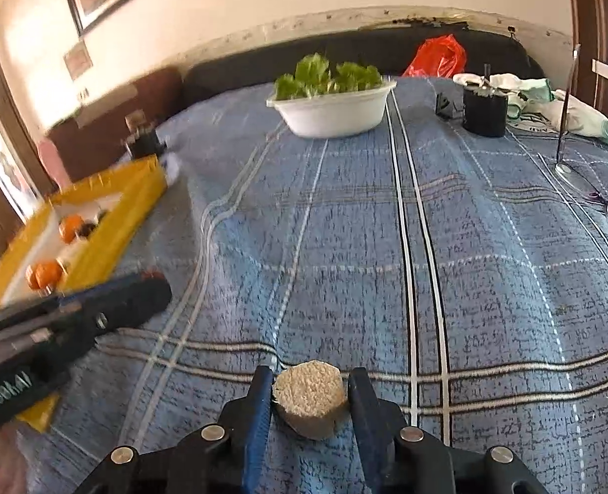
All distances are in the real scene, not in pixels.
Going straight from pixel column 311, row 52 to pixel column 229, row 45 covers 0.57 m.
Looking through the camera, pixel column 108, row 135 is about 1.21 m away.
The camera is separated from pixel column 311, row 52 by 1.29 m.
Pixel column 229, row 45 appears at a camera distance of 1.50 m.
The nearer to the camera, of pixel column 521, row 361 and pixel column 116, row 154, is pixel column 521, row 361.
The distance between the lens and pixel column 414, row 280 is 0.17 m.
